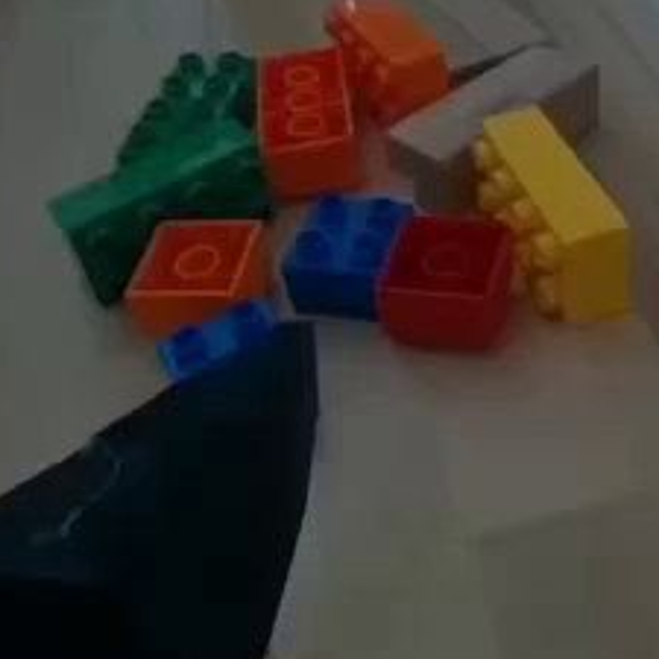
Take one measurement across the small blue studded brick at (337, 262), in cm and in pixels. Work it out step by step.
True size ≈ 3.7 cm
Endpoints: (321, 313), (360, 197)
Apparent size = √((360 − 321)² + (313 − 197)²) = 122 px
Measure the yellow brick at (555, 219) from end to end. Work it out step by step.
True size ≈ 7.1 cm
Endpoints: (496, 117), (610, 314)
Apparent size = √((610 − 496)² + (314 − 117)²) = 228 px
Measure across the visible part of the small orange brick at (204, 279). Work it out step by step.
True size ≈ 3.9 cm
Endpoints: (133, 279), (270, 279)
Apparent size = 270 − 133 = 137 px
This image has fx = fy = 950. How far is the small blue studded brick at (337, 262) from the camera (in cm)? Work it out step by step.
Distance from the camera = focal length × true size ÷ apparent size = 950 × 3.7 ÷ 122 = 28.8 cm
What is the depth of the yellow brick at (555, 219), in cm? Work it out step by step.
Distance from the camera = focal length × true size ÷ apparent size = 950 × 7.1 ÷ 228 = 29.6 cm
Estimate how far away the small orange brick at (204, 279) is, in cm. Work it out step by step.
Distance from the camera = focal length × true size ÷ apparent size = 950 × 3.9 ÷ 137 = 27.0 cm
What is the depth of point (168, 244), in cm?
28.1
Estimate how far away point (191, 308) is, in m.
0.265
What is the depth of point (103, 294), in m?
0.291
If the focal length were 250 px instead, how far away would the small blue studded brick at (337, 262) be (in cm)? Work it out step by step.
Distance from the camera = focal length × true size ÷ apparent size = 250 × 3.7 ÷ 122 = 7.6 cm
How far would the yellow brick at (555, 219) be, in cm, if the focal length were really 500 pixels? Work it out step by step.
Distance from the camera = focal length × true size ÷ apparent size = 500 × 7.1 ÷ 228 = 15.6 cm
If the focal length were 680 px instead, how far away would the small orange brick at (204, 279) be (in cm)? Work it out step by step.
Distance from the camera = focal length × true size ÷ apparent size = 680 × 3.9 ÷ 137 = 19.4 cm
